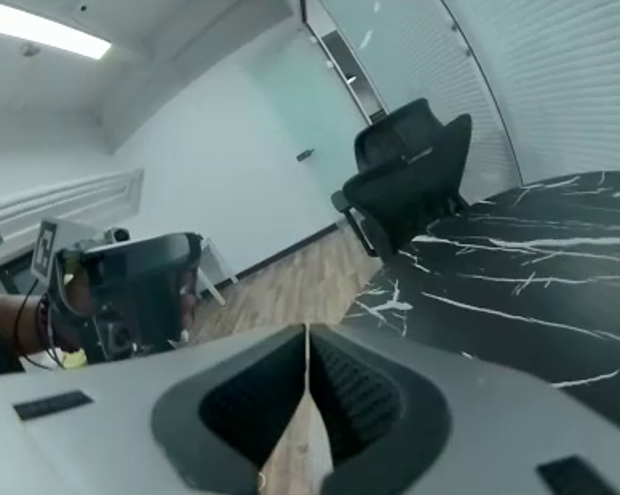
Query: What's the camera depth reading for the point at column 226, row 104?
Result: 2.4 m
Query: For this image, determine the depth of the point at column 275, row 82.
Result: 2.3 m
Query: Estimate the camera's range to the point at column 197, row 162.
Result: 2.6 m
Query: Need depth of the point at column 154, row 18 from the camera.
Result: 1.7 m
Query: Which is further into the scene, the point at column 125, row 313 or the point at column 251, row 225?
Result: The point at column 251, row 225
